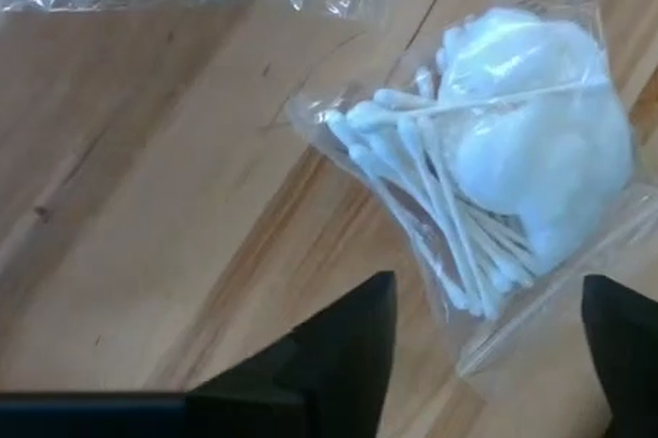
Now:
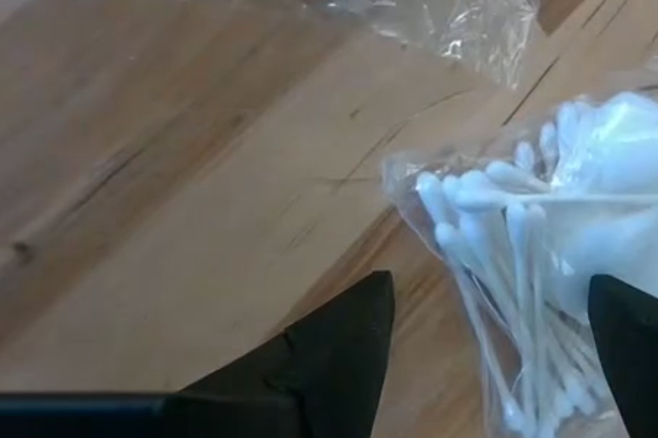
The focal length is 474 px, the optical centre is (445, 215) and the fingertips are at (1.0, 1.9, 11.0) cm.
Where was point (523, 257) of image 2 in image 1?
[422, 162]
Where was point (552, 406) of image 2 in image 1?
[490, 283]
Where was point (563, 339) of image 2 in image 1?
[487, 227]
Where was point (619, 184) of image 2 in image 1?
[494, 88]
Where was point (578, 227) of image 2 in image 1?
[466, 129]
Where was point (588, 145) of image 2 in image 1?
[461, 59]
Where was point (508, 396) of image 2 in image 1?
[448, 280]
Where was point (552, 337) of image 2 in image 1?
[474, 225]
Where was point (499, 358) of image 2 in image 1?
[430, 250]
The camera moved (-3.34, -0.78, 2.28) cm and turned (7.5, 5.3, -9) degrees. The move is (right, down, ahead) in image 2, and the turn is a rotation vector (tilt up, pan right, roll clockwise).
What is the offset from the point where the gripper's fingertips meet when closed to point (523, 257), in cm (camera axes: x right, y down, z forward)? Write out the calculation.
Same point in image 1: (422, 162)
Lens distortion: small
Corrected for the turn = (422, 162) rotated by (-7.5, -5.3, 9) degrees = (382, 217)
Parallax in x = 382 - 523 = -141 px
Pixels from centre = 382 - 445 = -63 px
Depth = (focal length × move right - pixels from centre × move ahead) / parallax = (474 × (-3.34) - (-63) × 2.28) / (-141) = (-1583.16 - (-143.64)) / (-141) = -1439.52 / (-141) = 10.2 cm
Right of the camera = (x - centre x) × depth / focal length = (523 - 445) × 10.2 / 474 = 1.7 cm
Down from the camera = (y - centre y) × depth / focal length = (257 - 215) × 10.2 / 474 = 0.9 cm
Offset = (right, down, depth) - fingertips = (1.7, 0.9, 10.2) - (1.0, 1.9, 11.0) = (0.7, -1.0, -0.8) cm
If I closed now, would that point be between the fingertips? maybe
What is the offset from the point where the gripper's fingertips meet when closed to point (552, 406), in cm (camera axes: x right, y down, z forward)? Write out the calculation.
Same point in image 1: (490, 283)
Lens distortion: small
Corrected for the turn = (490, 283) rotated by (-7.5, -5.3, 9) degrees = (430, 350)
Parallax in x = 430 - 552 = -122 px
Pixels from centre = 430 - 445 = -15 px
Depth = (focal length × move right - pixels from centre × move ahead) / parallax = (474 × (-3.34) - (-15) × 2.28) / (-122) = (-1583.16 - (-34.2)) / (-122) = -1548.96 / (-122) = 12.7 cm
Right of the camera = (x - centre x) × depth / focal length = (552 - 445) × 12.7 / 474 = 2.9 cm
Down from the camera = (y - centre y) × depth / focal length = (406 - 215) × 12.7 / 474 = 5.1 cm
Offset = (right, down, depth) - fingertips = (2.9, 5.1, 12.7) - (1.0, 1.9, 11.0) = (1.9, 3.2, 1.7) cm
If I closed now, would that point be between the fingertips? no
